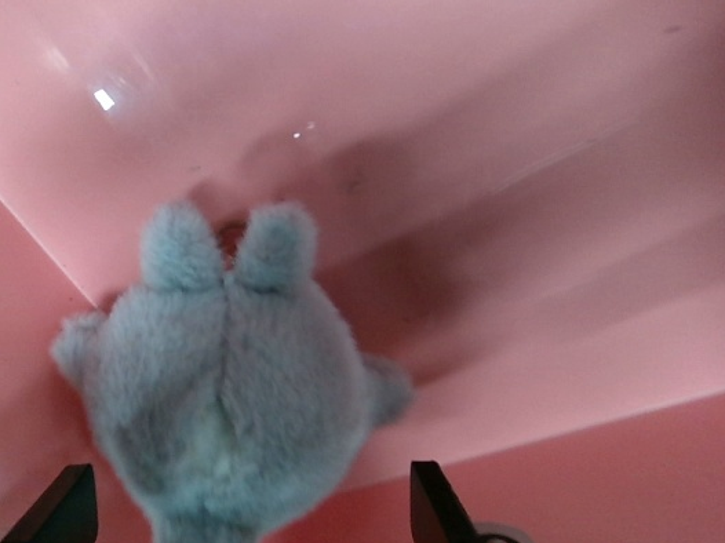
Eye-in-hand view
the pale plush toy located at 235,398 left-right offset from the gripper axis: Left by 3mm
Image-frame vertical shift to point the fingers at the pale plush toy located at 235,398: Up
